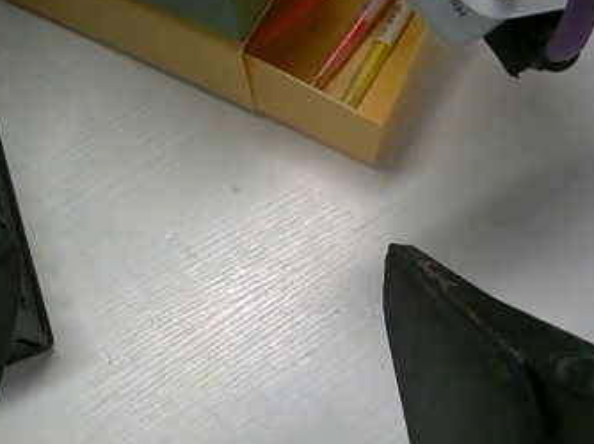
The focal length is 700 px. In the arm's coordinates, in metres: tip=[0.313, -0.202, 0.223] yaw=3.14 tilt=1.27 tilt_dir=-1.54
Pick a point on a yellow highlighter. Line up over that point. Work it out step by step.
Yellow highlighter: pixel (365, 77)
Where the gripper would land: (265, 374)
Offset right in the image ≈ 0.060 m
Offset up in the image ≈ 0.158 m
Image right, in the arm's axes = (cos(yaw), sin(yaw)) = (cos(3.14), sin(3.14)) = (-1.000, 0.002)
Image up, in the arm's axes = (-sin(yaw), cos(yaw)) = (-0.002, -1.000)
Move = offset right × image right + offset up × image up = 0.060 × (-1.000, 0.002) + 0.158 × (-0.002, -1.000) = (-0.060, -0.158) m
Goal = tip + move = (0.313, -0.202) + (-0.060, -0.158) = (0.253, -0.360) m
Distance to move = √((-0.060)² + (-0.158)²) = 0.169 m
Already lined up (within 0.02 m)? 0.169 ≥ 0.02, so no
